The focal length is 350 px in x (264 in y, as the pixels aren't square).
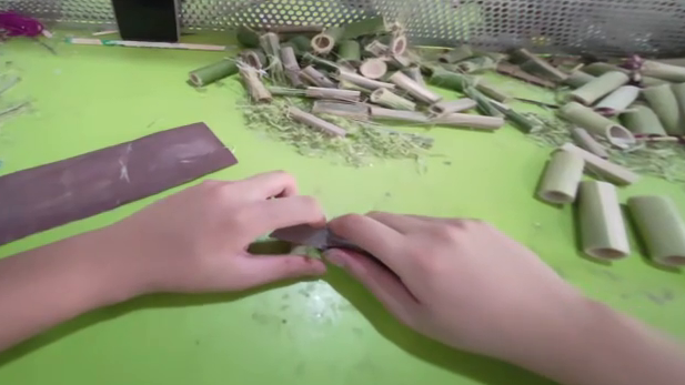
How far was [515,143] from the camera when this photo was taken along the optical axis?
408 millimetres

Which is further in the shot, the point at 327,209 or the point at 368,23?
the point at 368,23

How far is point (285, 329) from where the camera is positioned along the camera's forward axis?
0.814ft

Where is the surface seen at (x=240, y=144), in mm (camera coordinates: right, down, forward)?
(-94, -56, 319)

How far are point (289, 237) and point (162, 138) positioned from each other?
16.9cm

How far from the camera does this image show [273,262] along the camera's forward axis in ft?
0.791

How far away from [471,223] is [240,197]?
0.143 meters

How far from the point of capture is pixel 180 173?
0.285 metres

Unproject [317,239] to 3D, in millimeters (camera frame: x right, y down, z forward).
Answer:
(-18, 40, 256)

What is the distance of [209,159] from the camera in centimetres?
29.8

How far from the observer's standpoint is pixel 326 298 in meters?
0.264

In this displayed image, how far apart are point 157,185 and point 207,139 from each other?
74mm

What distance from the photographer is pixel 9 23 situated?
31.0cm

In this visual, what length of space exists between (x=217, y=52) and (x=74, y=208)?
0.983 feet

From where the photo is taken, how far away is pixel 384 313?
25.3 centimetres

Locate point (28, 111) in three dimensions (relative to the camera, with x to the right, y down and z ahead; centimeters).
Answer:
(-30.2, -9.5, 27.6)

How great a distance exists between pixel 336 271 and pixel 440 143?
8.19 inches

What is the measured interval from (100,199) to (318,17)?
43.3 cm

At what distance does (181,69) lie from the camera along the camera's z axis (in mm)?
364
